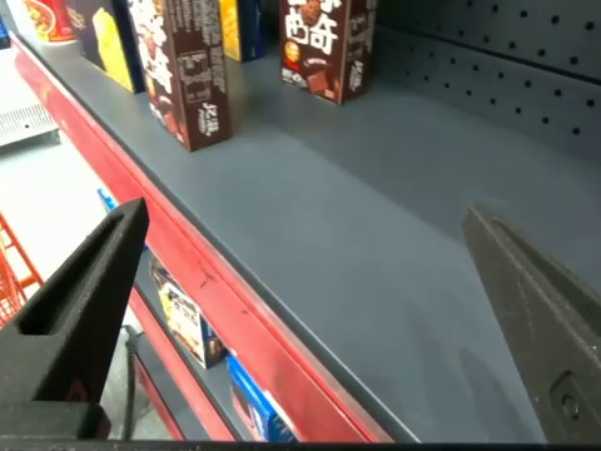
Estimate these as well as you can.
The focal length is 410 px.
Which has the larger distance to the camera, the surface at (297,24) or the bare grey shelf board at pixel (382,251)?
The surface at (297,24).

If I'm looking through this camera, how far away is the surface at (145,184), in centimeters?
Approximately 36.6cm.

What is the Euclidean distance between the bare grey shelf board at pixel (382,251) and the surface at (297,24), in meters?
Approximately 0.281m.

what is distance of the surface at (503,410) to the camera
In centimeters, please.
Approximately 22.3cm.

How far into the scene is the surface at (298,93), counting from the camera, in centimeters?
Approximately 45.6cm.

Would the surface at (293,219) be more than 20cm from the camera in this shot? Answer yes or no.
Yes.

